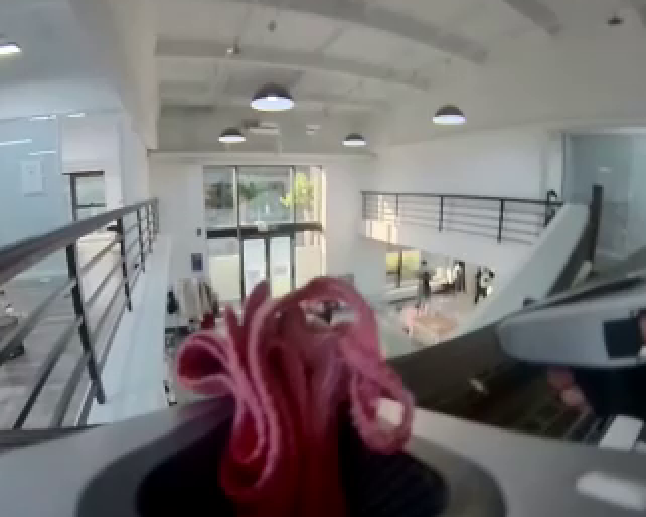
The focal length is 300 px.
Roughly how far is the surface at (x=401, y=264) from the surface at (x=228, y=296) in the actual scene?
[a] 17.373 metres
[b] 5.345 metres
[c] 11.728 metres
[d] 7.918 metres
[b]
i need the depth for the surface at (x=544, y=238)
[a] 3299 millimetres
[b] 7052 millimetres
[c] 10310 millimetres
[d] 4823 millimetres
[a]
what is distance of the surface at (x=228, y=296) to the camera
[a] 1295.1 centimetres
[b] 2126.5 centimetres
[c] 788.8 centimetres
[c]
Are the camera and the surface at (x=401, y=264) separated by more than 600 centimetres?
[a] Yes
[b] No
[a]
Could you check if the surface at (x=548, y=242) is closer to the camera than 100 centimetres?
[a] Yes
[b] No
[b]
